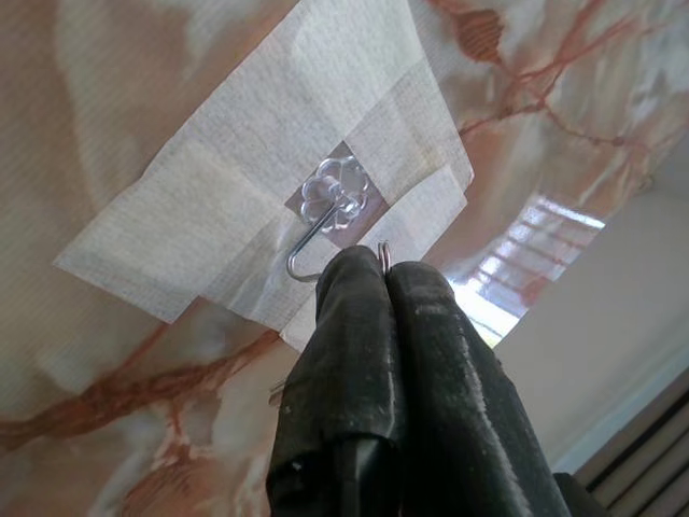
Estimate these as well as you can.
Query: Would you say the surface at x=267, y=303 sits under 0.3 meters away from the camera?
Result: yes
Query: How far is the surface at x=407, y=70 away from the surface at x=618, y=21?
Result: The distance is about 0.119 meters.
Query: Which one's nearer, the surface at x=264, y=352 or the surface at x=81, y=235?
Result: Should be the surface at x=81, y=235.
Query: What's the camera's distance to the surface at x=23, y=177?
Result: Its depth is about 0.084 meters.
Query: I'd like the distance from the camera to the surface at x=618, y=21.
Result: The surface at x=618, y=21 sits about 0.175 meters away.
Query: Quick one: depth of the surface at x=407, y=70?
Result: The camera is 0.122 meters from the surface at x=407, y=70.
